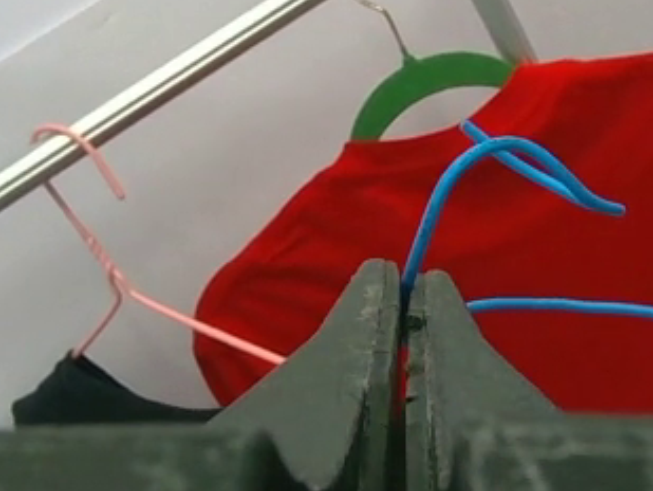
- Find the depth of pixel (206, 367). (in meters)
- Its depth is about 0.611 m.
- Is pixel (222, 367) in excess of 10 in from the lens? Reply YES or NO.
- YES
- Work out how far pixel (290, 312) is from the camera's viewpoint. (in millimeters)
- About 600 mm.
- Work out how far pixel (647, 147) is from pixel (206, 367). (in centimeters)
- Just about 31.5 cm.
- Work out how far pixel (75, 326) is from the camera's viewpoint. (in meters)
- About 0.687 m.
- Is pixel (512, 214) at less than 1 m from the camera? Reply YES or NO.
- YES
